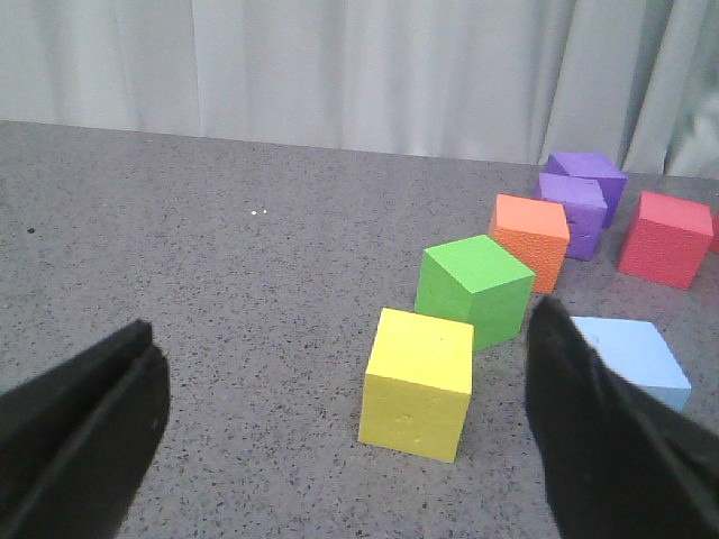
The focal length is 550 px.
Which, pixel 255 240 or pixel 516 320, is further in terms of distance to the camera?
pixel 255 240

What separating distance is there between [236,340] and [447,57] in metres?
0.430

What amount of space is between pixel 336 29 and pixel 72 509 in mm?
644

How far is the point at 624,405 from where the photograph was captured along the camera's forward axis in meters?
0.077

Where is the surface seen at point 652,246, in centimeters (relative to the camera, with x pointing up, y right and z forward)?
(-0.2, 26.2, 50.0)

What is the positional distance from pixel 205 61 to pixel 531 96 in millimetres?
399

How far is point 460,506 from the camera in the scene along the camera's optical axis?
31.3 centimetres

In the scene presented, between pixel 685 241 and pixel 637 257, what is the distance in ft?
0.137

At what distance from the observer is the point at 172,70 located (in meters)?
0.681

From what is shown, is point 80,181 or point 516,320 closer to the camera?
point 516,320

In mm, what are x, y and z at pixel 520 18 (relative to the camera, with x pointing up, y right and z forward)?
(257, 182, 630)

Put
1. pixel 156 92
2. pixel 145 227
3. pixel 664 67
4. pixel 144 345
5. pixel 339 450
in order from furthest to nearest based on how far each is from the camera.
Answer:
pixel 156 92 > pixel 664 67 > pixel 145 227 > pixel 339 450 > pixel 144 345

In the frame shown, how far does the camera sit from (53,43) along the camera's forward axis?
67.3 cm

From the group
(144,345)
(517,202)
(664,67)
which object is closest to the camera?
(144,345)

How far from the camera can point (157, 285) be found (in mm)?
460

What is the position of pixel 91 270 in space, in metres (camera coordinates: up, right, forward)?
(-0.022, -0.229, 0.473)

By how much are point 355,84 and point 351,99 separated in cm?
1.9

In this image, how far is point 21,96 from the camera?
708mm

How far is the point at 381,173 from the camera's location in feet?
2.194

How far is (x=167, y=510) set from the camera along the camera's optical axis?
0.986 feet

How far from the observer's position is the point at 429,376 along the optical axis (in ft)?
1.022

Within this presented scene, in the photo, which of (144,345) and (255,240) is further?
(255,240)

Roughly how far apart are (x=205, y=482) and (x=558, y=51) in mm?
590
